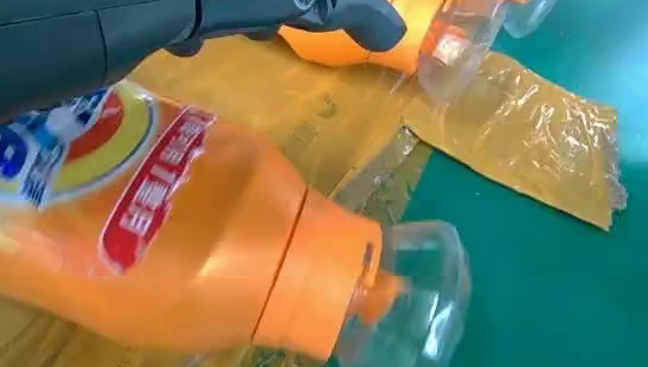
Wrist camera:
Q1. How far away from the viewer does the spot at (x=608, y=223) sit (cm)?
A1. 27.4 centimetres

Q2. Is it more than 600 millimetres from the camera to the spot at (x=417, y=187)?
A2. no

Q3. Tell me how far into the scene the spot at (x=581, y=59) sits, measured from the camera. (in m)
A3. 0.385 metres

